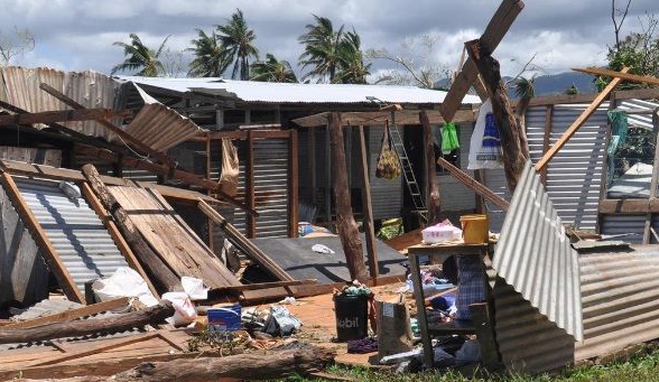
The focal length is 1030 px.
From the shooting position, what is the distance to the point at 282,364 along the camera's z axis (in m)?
8.21

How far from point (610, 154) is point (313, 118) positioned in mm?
4195

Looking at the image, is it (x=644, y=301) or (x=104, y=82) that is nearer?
(x=644, y=301)

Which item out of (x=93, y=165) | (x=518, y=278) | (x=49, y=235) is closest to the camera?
(x=518, y=278)

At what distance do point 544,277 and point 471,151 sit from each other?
4924 mm

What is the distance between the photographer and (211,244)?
1579 centimetres

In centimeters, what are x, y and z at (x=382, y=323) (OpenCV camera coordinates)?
(45, 113, 877)

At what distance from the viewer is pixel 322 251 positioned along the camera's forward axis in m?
15.4

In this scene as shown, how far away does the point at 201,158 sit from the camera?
17256mm

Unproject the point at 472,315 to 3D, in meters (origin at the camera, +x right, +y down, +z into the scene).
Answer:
(1.10, 0.96, 7.89)

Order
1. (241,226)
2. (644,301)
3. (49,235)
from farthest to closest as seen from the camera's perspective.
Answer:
(241,226) > (49,235) > (644,301)

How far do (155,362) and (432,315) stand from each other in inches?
105

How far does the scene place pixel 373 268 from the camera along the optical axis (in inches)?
576

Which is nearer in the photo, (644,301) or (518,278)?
(518,278)

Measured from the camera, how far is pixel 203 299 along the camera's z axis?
1254 cm

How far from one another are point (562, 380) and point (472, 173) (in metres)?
12.3

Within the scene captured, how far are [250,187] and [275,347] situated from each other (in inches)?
301

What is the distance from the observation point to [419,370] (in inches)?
327

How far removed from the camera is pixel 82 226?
1284 cm

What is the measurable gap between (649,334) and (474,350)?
1.45m

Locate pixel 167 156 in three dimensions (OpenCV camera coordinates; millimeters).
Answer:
(-2388, -516, 15290)

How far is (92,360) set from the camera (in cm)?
869

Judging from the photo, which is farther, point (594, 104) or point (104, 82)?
point (104, 82)
